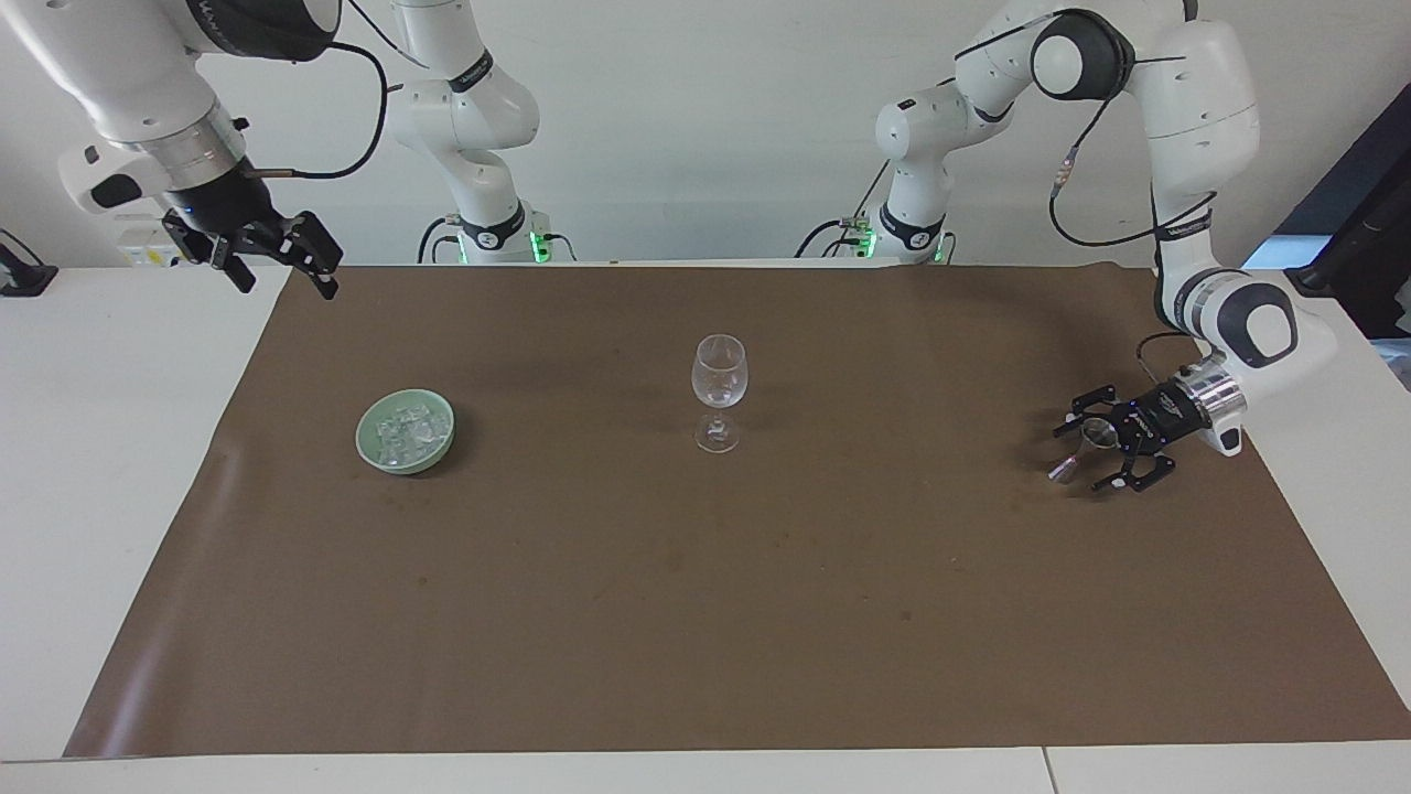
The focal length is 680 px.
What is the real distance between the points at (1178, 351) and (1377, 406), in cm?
31.6
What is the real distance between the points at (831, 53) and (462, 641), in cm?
144.2
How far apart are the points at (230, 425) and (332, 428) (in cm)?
15.1
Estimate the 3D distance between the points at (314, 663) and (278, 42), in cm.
69.1
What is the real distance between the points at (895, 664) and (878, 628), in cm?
4.8
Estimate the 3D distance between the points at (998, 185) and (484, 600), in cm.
173.1
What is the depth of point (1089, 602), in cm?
89.3
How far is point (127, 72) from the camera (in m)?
0.480
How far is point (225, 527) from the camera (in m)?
0.928
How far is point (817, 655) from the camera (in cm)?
84.7
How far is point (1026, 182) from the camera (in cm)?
188.1
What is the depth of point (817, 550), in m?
0.929
